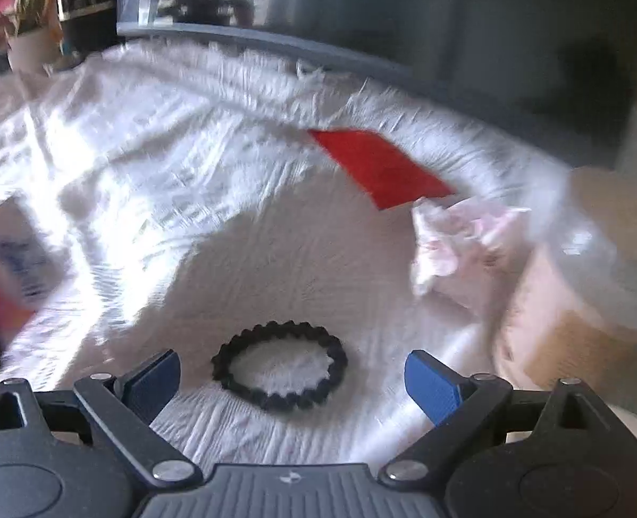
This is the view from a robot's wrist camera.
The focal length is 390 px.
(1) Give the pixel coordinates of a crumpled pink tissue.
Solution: (461, 247)
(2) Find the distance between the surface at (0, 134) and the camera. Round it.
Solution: Roughly 41 centimetres.
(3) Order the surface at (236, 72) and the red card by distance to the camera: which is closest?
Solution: The red card.
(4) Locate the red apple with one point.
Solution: Not in the image.
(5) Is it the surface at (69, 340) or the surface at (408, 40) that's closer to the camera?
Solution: The surface at (69, 340).
